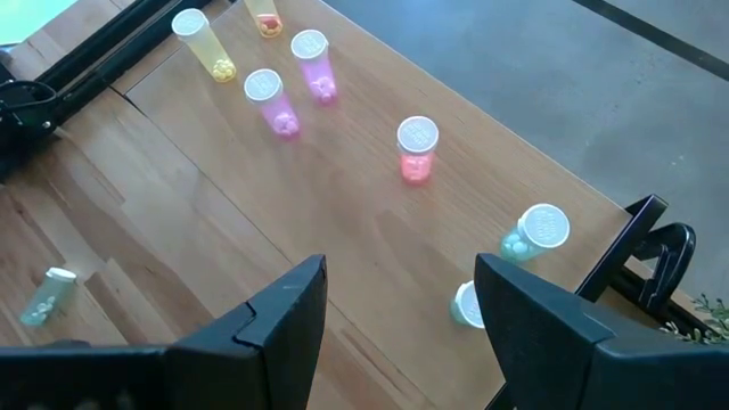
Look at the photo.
Input: Reading across the image the way English is read, which one comes earlier, the pink medicine bottle @ <416, 130> or the white cap @ <542, 226>?
Output: the pink medicine bottle
Input: Imagine wiping the image blank with a sideways stroke beginning at the right border. Does the white cap @ <542, 226> vanish ahead of the centre point?
Output: yes
